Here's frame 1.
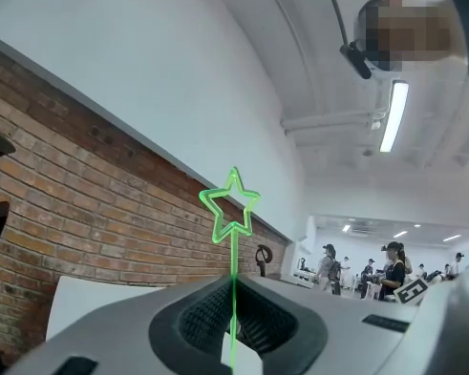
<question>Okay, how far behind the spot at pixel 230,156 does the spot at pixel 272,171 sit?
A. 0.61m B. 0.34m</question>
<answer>A. 0.61m</answer>
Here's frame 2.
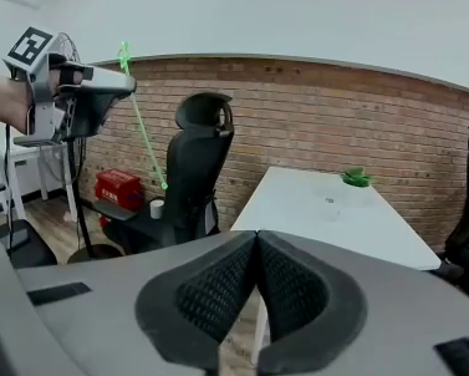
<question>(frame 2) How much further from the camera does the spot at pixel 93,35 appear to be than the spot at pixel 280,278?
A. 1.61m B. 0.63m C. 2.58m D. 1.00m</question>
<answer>D. 1.00m</answer>
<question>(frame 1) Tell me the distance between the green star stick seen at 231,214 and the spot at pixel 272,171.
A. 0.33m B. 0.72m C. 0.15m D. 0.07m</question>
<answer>B. 0.72m</answer>
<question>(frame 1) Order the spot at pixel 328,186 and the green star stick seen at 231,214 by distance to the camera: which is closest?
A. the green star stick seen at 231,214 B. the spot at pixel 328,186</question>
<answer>A. the green star stick seen at 231,214</answer>
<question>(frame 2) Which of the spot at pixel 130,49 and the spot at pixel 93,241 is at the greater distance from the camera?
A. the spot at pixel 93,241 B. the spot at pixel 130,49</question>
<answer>A. the spot at pixel 93,241</answer>
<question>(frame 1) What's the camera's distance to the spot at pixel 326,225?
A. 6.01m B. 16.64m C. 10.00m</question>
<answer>A. 6.01m</answer>
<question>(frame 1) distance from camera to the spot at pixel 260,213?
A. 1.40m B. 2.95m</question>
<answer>A. 1.40m</answer>
